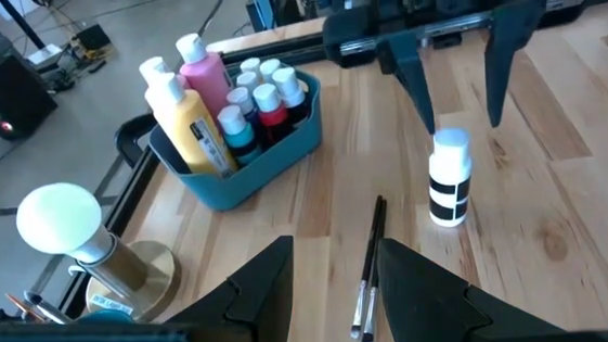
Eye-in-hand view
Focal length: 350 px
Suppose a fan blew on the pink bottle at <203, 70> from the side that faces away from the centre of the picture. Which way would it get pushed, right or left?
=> right
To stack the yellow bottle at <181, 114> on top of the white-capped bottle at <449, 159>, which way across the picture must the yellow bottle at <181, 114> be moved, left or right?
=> right
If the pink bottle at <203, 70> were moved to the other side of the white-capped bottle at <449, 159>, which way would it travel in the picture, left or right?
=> right
